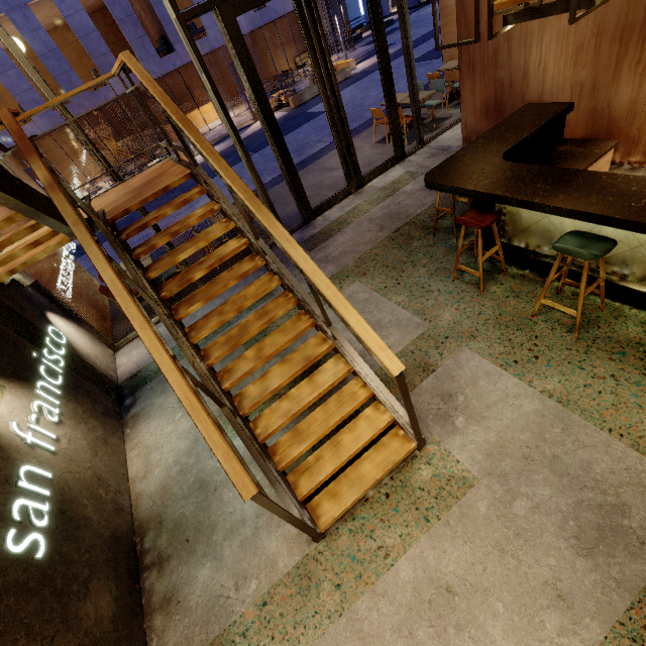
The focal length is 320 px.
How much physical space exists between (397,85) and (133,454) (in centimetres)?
1628

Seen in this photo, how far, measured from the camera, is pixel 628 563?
82.7 inches

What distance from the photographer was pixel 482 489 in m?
2.65

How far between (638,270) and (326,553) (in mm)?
3896

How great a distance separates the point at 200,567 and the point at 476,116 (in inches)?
316

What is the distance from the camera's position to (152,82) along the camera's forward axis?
2959mm

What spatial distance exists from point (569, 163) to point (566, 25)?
216 cm

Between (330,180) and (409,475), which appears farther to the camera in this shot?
(330,180)

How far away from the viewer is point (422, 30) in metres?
20.9

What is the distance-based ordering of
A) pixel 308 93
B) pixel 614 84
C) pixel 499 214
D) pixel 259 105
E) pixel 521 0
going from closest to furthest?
pixel 521 0
pixel 499 214
pixel 614 84
pixel 259 105
pixel 308 93

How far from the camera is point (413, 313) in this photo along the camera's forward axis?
4.20 metres

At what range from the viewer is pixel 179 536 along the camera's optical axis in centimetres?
325

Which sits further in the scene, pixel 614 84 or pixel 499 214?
pixel 614 84

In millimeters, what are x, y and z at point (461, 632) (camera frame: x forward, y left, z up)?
(2146, -922, -2056)

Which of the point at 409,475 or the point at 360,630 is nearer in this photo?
the point at 360,630

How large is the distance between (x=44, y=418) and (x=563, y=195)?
5551 mm

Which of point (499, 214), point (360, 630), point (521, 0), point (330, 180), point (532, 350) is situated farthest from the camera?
point (330, 180)

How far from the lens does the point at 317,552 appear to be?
274 centimetres

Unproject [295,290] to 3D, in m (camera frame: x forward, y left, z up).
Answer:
(3.35, 0.29, 0.34)

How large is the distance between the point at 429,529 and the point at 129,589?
8.94 feet

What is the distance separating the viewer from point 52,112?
627 inches

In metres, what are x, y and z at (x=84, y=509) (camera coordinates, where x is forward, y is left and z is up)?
(3.06, 2.26, -1.77)

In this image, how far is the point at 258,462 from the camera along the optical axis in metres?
2.69
